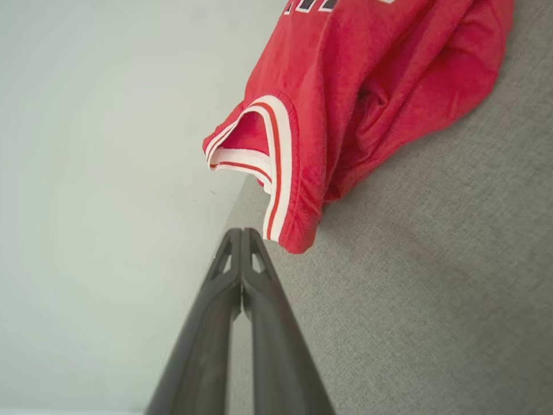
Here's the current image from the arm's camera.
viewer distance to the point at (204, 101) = 53.1 centimetres
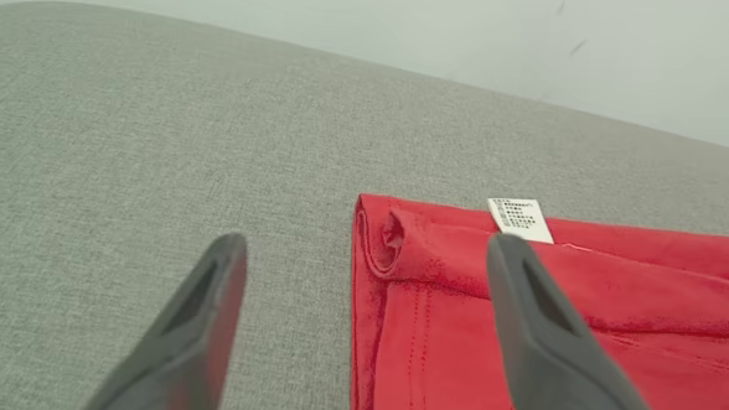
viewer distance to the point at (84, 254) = 23.2 centimetres
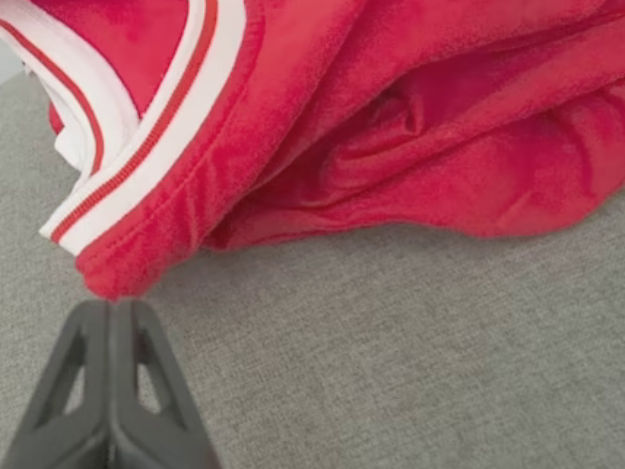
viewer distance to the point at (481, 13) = 19.0 centimetres
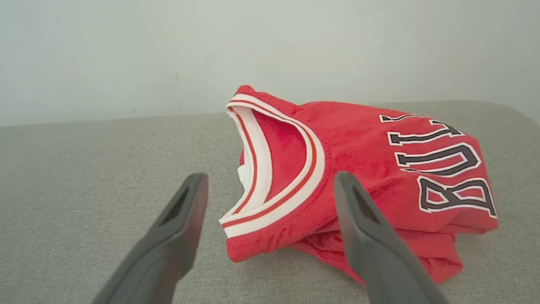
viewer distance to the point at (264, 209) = 22.0 centimetres
